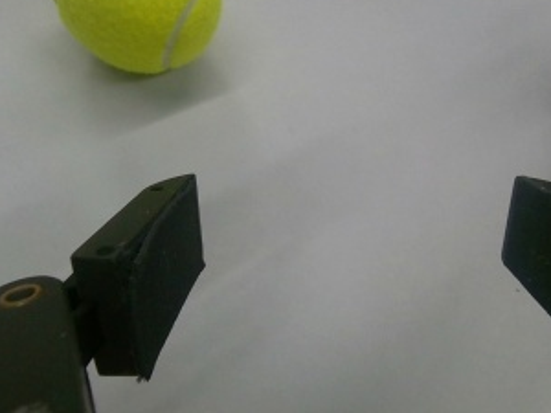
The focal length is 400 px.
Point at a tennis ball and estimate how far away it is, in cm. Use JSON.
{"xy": [140, 15], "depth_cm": 14.6}
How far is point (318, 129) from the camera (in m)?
0.207
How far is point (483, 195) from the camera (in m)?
0.224
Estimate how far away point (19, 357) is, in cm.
5.1
